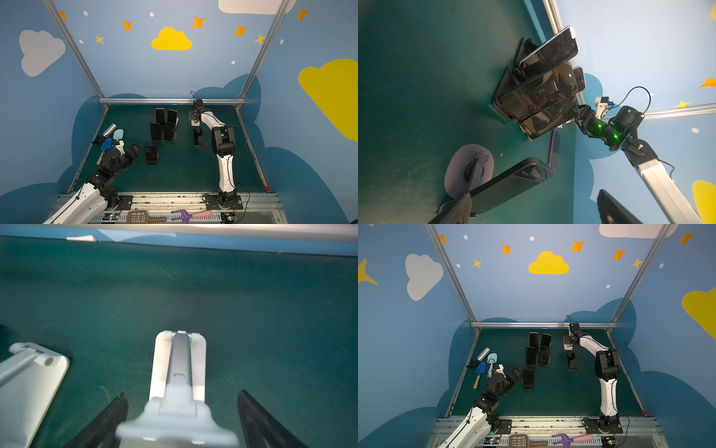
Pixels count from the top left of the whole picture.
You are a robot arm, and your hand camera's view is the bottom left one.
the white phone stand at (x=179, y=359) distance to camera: 11 cm
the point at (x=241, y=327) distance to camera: 17 cm
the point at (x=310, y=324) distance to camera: 18 cm
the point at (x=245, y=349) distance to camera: 17 cm
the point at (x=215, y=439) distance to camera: 7 cm
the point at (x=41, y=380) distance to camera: 14 cm
